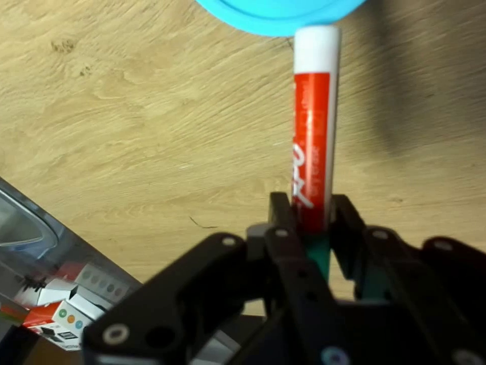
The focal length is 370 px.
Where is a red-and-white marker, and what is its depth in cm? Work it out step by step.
Location: (316, 46)
Opposite edges: (306, 232), (318, 25)
Size in pixels = √((318 − 306)² + (232 − 25)²) = 207 px
Physical size ≈ 7.9 cm
Distance from the camera = focal length × physical size / size in pixels = 370 × 7.9 / 207 = 14.1 cm
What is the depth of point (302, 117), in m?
0.143
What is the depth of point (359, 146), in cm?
30.1
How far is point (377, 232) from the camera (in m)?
0.128
